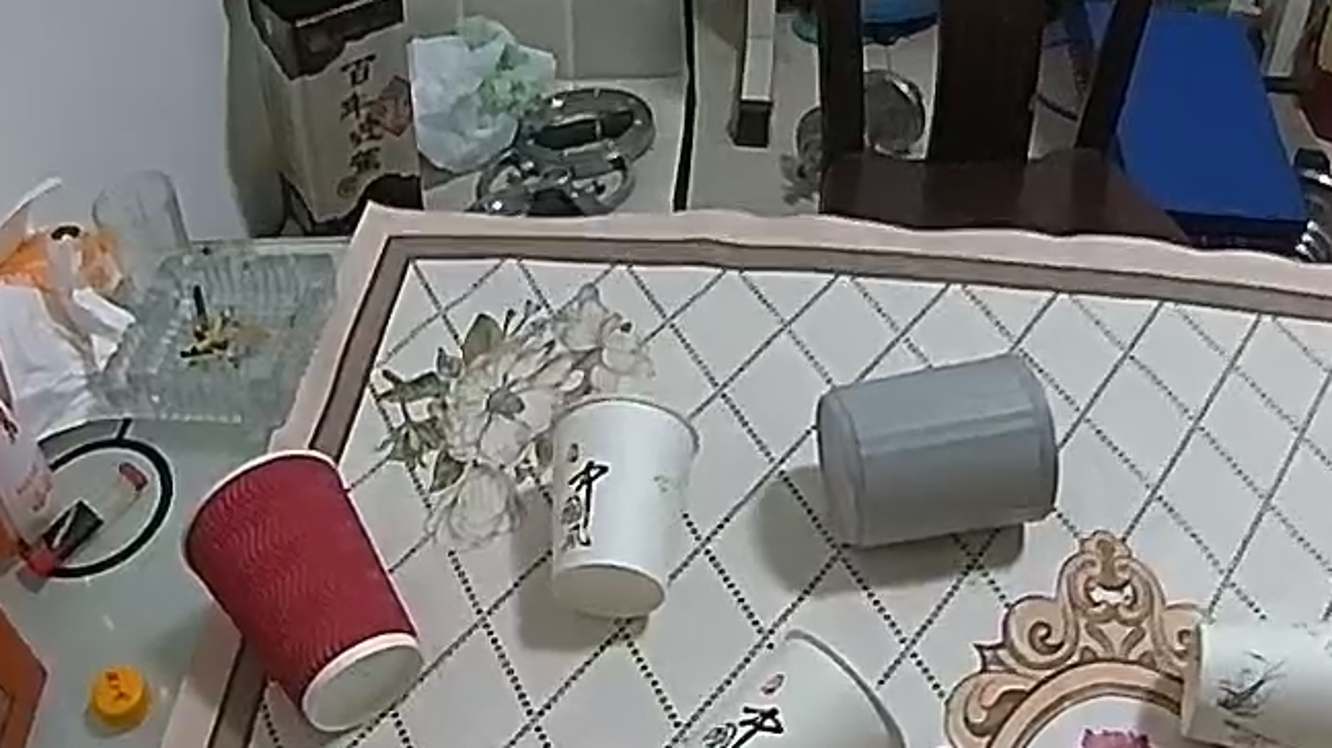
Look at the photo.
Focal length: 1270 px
Would lifting the red cup at pixel (278,547) straight up in the picture leave it on the right side of the image?
Answer: No.
If the red cup at pixel (278,547) rolls and bumps the white printed paper cup at pixel (1306,695), does the white printed paper cup at pixel (1306,695) get pushed left or right as the camera sees it?
Answer: Right.
